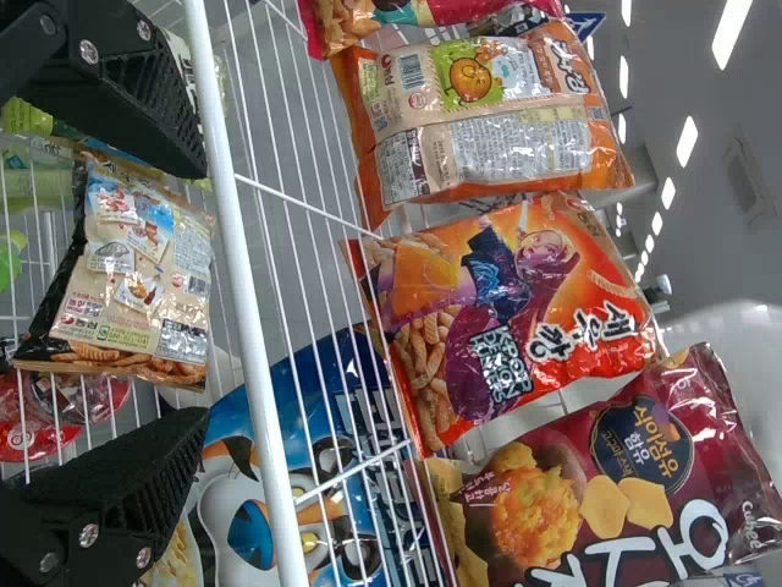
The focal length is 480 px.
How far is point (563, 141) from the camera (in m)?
0.370
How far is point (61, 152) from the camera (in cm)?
43.5
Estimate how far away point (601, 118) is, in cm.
37.9
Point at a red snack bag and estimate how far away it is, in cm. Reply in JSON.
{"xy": [515, 302], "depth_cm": 35.7}
